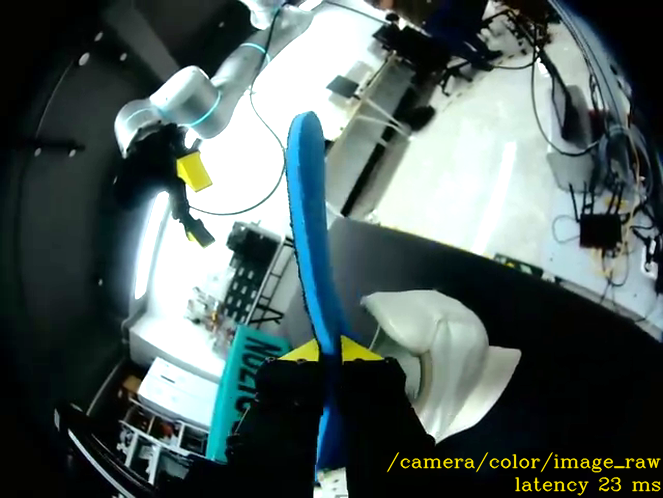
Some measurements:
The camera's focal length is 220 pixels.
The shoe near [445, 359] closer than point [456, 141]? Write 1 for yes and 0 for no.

1

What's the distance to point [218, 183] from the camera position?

Its depth is about 2.54 metres.

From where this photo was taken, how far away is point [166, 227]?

It's 2.51 metres away.

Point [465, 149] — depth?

Looks like 1.30 metres.

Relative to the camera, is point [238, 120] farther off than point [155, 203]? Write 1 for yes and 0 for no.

1

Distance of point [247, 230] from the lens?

I'd say 2.46 metres.

